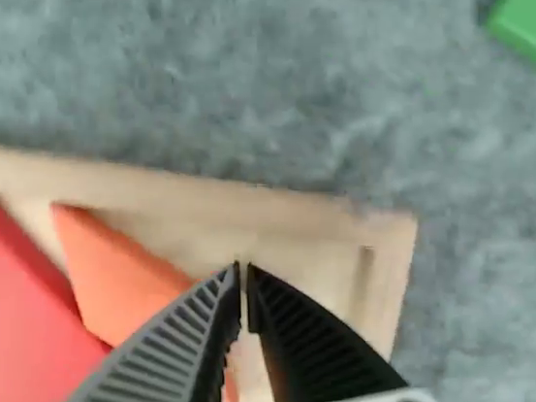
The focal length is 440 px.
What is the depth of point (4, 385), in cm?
12.6
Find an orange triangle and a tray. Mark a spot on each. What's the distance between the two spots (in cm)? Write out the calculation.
Orange triangle: pixel (113, 275), depth ≈ 11.3 cm
Tray: pixel (268, 202), depth ≈ 10.4 cm
Offset across the image ≈ 4.4 cm
Depth offset = 11.3 - 10.4 = 0.9 cm
Total distance = sqrt(offset across the image^2 + depth offset^2) = sqrt(4.4^2 + 0.9^2) = 4.5 cm
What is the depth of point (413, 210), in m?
0.10
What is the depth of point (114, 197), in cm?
10.7
